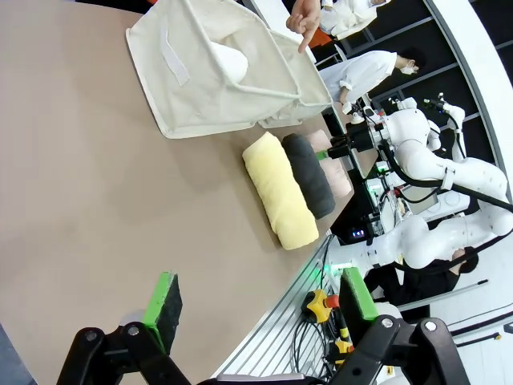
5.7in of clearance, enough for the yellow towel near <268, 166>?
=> Yep
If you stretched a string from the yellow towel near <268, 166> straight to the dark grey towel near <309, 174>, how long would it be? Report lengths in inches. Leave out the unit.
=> 6.6
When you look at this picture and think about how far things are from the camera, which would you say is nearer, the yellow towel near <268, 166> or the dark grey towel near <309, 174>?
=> yellow towel
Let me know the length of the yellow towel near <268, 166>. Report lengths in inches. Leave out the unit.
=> 8.3
